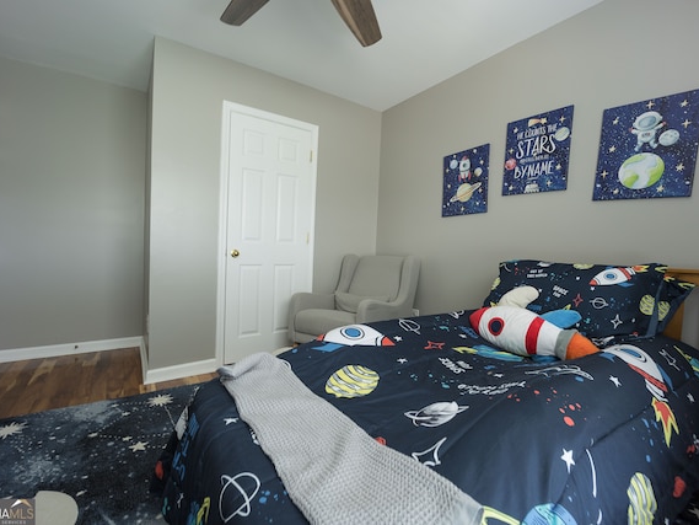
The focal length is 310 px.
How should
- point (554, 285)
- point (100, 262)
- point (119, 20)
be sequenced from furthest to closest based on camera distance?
point (100, 262) > point (119, 20) > point (554, 285)

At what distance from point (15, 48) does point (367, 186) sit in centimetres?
309

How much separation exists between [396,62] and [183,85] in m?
1.66

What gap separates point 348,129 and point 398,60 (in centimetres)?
91

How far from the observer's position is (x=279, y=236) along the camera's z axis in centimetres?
294

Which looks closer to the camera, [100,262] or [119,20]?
[119,20]

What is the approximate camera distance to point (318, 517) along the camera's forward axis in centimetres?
53

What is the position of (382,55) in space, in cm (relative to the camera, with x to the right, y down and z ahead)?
(25, -159, 243)

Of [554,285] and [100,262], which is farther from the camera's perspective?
[100,262]

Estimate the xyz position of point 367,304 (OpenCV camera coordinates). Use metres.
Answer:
(0.14, 0.33, 2.46)

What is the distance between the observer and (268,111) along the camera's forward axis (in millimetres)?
2782

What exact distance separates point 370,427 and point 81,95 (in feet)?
12.3

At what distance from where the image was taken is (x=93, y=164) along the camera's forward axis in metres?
2.93

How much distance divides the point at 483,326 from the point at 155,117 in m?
2.60

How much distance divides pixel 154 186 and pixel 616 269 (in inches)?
114

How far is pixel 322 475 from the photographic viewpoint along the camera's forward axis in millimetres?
625

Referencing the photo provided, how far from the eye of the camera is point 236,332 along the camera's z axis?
9.04 feet

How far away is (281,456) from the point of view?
2.26ft

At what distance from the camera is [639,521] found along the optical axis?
751 mm

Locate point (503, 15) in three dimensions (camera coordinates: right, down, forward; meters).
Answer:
(0.96, -1.55, 1.97)

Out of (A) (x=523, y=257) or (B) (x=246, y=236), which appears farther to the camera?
(B) (x=246, y=236)

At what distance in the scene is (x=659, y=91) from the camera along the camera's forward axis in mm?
1613

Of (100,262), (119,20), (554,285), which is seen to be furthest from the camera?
(100,262)
